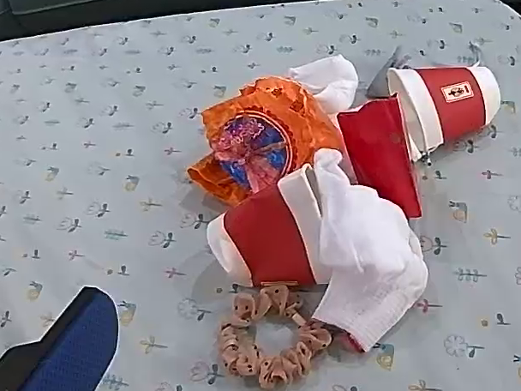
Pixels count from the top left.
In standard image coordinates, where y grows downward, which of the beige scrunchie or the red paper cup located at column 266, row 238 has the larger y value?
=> the beige scrunchie
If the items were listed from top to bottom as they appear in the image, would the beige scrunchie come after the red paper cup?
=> yes
